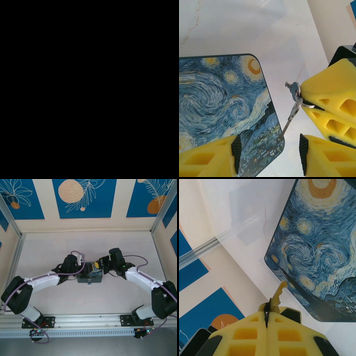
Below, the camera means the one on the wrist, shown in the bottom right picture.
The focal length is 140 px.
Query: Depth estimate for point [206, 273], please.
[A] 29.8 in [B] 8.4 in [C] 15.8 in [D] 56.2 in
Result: A
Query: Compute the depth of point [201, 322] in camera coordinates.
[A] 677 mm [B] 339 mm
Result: A
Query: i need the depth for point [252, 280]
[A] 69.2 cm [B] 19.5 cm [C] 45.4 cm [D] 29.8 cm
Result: A
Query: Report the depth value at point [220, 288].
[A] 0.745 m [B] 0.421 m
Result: A
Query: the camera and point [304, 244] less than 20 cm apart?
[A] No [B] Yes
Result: B
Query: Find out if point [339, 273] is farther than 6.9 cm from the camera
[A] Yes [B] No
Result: A
